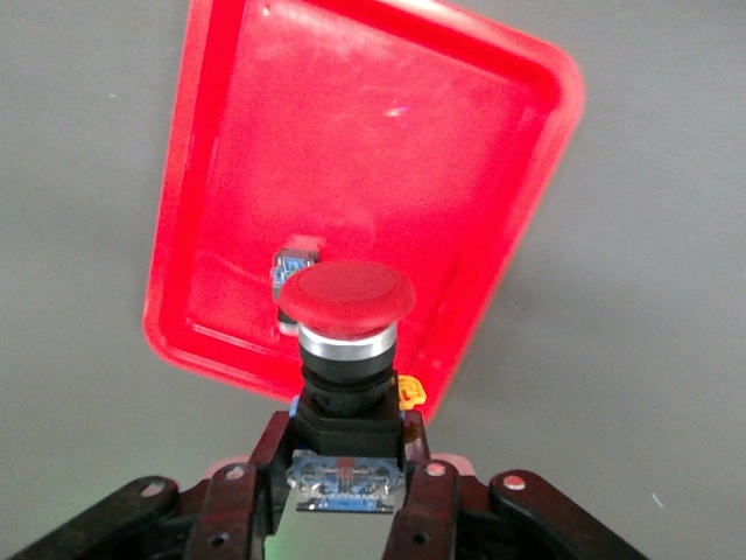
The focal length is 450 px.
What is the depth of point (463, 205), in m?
0.361
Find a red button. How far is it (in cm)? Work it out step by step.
Position in the image: (347, 300)
Opposite edges: (280, 300), (414, 300)
Span in pixels = 414 - 280 = 134 px
True span ≈ 4.0 cm
Distance = focal length · true span / span in pixels = 450 · 4.0 / 134 = 13.4 cm
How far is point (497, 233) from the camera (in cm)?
34.8
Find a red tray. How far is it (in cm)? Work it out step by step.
Position in the image: (394, 133)
Opposite edges: (165, 170), (526, 225)
Span in pixels = √((526 - 165)² + (225 - 170)²) = 365 px
True span ≈ 27.3 cm
Distance = focal length · true span / span in pixels = 450 · 27.3 / 365 = 33.7 cm
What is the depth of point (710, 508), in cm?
46.5
